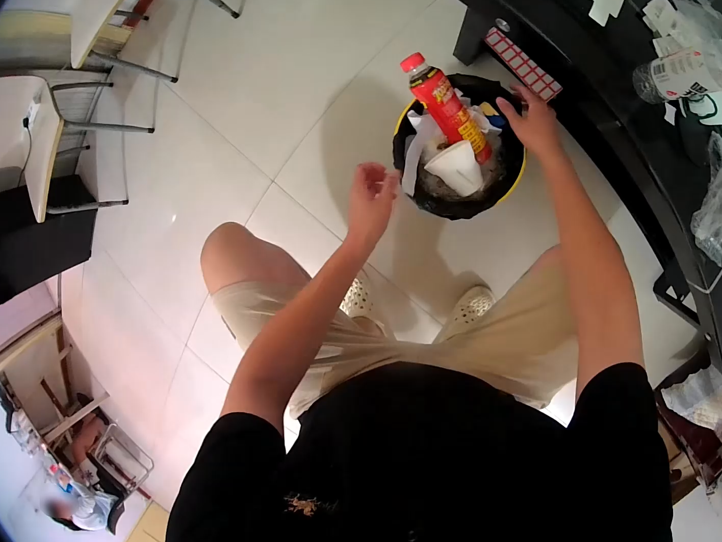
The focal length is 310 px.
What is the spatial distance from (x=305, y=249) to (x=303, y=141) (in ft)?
1.003

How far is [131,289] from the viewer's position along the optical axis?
118.5 centimetres

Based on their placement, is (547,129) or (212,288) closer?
(547,129)

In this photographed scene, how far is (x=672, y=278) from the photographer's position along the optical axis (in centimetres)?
60.0

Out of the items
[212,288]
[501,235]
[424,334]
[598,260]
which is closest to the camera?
[598,260]

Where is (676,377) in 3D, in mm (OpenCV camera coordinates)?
(1183, 420, 668)

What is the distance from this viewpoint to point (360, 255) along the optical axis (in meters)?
0.447

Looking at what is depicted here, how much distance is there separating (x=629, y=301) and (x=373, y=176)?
0.421 m

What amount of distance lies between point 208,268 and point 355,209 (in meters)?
0.276

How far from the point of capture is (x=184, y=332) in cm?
114.8

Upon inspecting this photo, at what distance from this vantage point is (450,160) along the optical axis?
0.489 m

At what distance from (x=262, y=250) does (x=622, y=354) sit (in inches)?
21.57

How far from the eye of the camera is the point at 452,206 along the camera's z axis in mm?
531

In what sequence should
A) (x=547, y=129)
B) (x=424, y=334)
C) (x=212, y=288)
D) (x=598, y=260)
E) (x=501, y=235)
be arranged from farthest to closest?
(x=424, y=334) → (x=501, y=235) → (x=212, y=288) → (x=547, y=129) → (x=598, y=260)

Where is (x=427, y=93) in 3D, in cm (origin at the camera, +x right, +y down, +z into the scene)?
(9.7, -28.2, 42.9)

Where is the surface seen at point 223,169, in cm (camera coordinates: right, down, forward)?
(-44.0, -31.3, 87.6)

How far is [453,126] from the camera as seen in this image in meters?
0.462

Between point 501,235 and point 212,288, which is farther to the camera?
point 501,235

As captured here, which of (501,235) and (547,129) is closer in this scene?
(547,129)

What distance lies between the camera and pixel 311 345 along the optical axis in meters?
0.418

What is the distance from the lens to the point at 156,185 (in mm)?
947

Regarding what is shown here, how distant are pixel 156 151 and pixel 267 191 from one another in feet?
1.775

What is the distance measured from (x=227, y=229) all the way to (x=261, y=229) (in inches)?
15.35
